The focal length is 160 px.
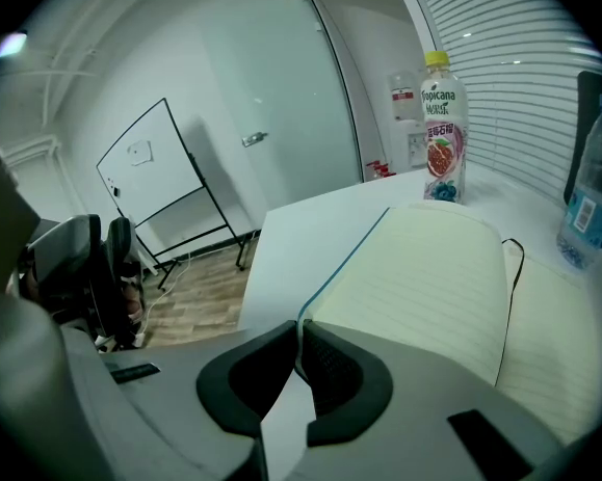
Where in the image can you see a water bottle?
(591, 188)

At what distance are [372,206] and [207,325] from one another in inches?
55.50

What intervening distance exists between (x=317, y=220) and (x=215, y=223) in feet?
5.662

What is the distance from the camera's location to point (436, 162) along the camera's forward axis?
15.9 centimetres

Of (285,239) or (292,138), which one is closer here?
(285,239)

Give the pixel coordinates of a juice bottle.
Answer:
[441, 131]

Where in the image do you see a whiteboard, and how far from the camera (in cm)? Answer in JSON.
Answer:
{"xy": [166, 175], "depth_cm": 112.6}

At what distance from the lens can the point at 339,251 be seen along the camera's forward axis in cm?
19.3

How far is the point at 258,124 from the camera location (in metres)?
1.062

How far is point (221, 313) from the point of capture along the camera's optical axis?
113.7cm

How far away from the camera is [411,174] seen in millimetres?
327

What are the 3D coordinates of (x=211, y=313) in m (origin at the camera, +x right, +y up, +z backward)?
(-0.757, -0.618, -1.161)

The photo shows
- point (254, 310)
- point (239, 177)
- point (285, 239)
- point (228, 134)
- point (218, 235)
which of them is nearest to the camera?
point (254, 310)

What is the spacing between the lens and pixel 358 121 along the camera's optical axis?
3.736ft

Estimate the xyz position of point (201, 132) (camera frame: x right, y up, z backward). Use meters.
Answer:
(-0.964, 1.048, -1.195)

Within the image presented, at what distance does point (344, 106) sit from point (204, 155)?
1.373m

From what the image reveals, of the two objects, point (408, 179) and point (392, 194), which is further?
point (408, 179)

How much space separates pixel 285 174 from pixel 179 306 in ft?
5.566

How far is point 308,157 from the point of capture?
1.240 metres

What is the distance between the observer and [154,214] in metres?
1.301
